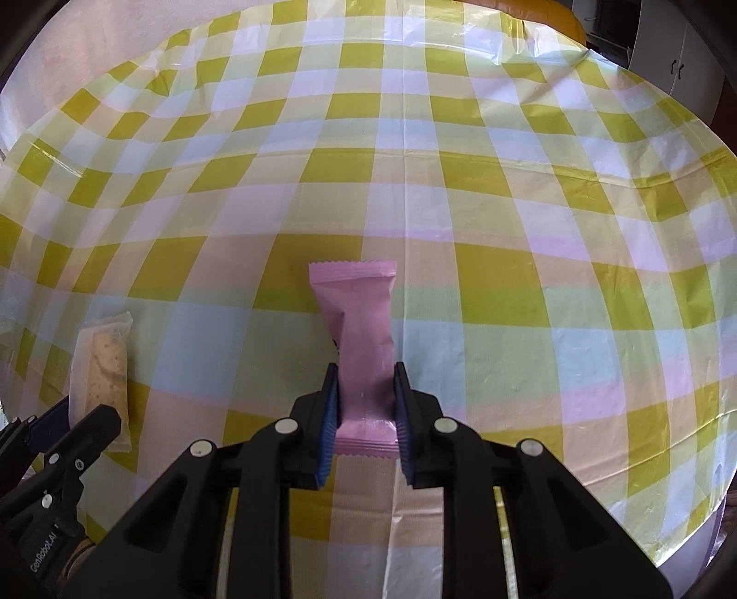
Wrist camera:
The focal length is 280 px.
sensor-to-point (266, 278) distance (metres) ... 0.16
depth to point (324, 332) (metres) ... 0.14
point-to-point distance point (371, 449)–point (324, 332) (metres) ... 0.06
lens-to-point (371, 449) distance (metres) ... 0.11
